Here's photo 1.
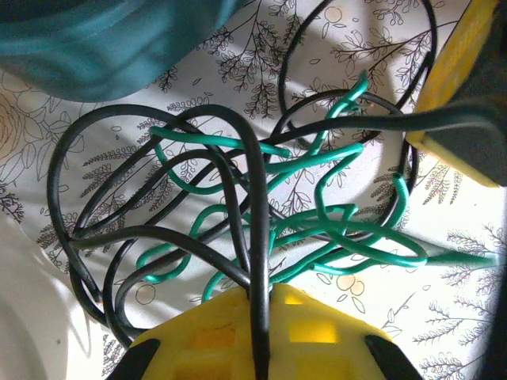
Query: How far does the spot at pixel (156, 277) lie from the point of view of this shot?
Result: Approximately 0.130 m
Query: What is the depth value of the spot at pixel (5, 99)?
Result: Approximately 0.134 m
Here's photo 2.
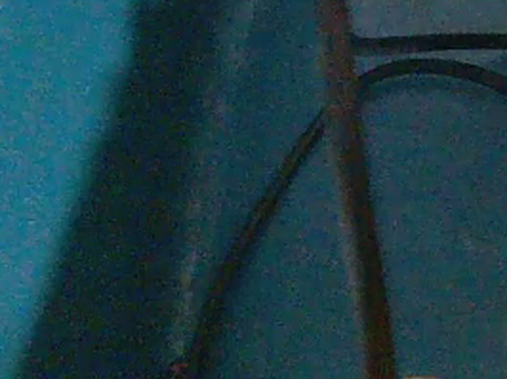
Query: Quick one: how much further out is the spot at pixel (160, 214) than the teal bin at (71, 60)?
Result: Approximately 0.030 m
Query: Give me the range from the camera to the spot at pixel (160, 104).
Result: Approximately 0.180 m
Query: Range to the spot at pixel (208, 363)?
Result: Approximately 0.191 m
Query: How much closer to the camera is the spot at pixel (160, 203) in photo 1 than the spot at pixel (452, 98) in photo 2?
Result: 0.024 m
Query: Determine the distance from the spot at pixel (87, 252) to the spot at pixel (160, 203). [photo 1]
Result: Approximately 0.037 m
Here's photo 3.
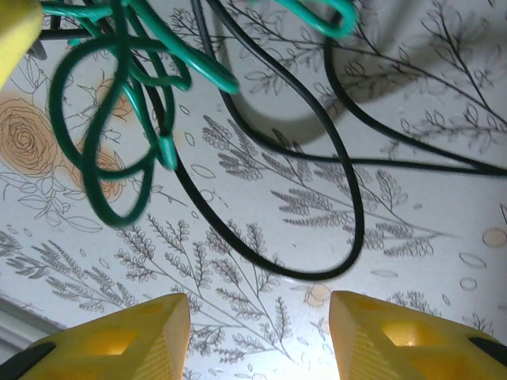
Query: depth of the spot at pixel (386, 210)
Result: Approximately 0.124 m
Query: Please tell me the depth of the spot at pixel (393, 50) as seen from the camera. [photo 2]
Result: Approximately 0.166 m
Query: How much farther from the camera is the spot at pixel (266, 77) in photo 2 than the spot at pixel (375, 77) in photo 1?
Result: 0.031 m
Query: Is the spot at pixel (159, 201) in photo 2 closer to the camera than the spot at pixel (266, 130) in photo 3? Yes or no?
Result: No
